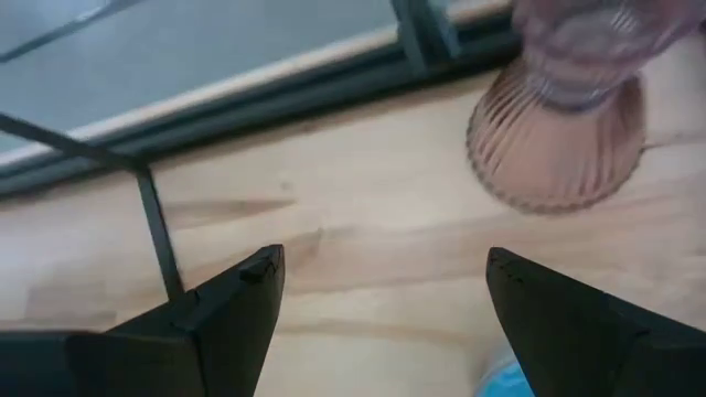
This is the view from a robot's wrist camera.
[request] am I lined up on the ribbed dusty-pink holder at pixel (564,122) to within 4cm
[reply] no
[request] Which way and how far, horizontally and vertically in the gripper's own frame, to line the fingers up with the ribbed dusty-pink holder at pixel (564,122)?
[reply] 8.3cm right; 3.1cm up
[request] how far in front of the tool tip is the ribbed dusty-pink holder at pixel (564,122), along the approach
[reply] about 6.5cm
